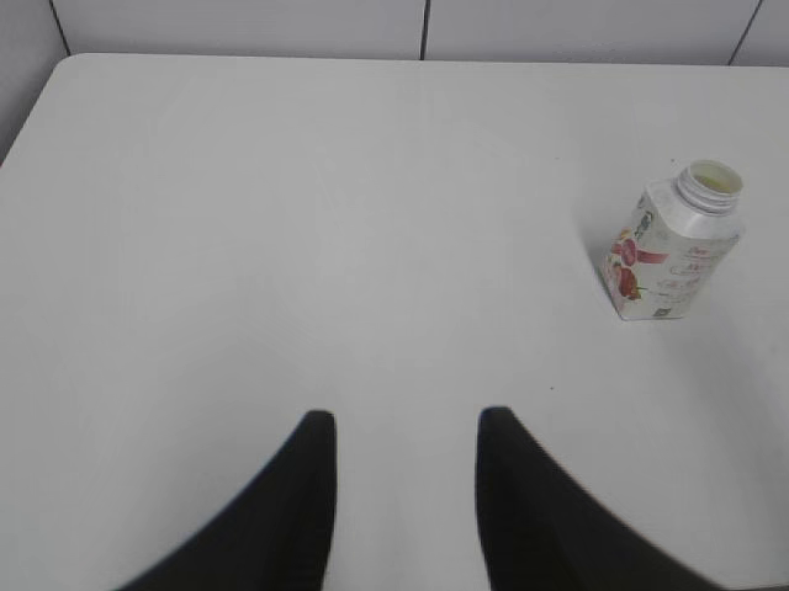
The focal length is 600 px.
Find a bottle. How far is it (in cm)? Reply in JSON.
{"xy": [683, 228], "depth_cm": 39.3}
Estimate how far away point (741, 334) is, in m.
0.47
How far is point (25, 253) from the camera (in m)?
0.48
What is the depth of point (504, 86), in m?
0.70
